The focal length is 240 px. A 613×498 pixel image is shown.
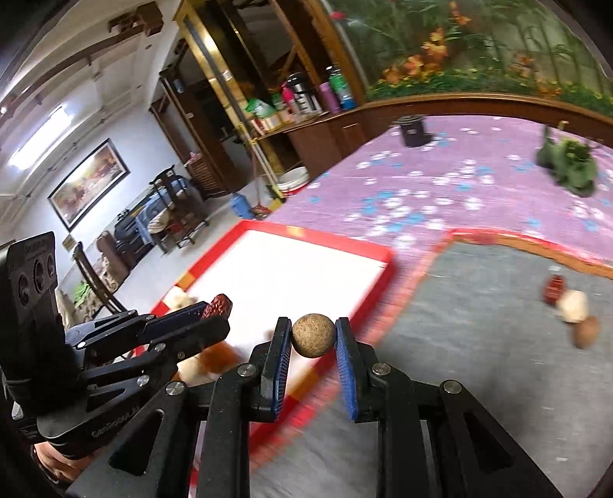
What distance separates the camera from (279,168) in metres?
2.198

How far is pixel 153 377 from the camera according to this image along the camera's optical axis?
8.6 centimetres

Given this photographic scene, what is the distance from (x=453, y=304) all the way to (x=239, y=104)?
7.509ft

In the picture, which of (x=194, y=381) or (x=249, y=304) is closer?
(x=194, y=381)

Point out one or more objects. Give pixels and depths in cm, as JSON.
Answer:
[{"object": "brown ball", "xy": [313, 336], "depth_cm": 10.7}, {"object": "fuzzy grey mat", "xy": [480, 345], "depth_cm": 12.5}]

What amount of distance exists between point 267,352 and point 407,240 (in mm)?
208

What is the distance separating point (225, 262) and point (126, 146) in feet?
16.955

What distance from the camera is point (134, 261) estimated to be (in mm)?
3599

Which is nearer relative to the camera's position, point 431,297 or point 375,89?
point 431,297

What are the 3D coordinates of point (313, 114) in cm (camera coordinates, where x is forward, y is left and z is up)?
(153.5, -4.7, 97.7)

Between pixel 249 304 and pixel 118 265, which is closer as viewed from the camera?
pixel 249 304

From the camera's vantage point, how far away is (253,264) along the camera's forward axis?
31.4 centimetres

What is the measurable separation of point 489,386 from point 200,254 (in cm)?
270.8

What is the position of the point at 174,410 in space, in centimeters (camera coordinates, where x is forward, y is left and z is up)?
(5.3, 4.1, -4.9)

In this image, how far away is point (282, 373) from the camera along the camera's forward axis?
82 mm

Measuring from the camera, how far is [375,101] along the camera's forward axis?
1.215m

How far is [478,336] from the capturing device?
13.1cm

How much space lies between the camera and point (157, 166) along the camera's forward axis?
4007mm
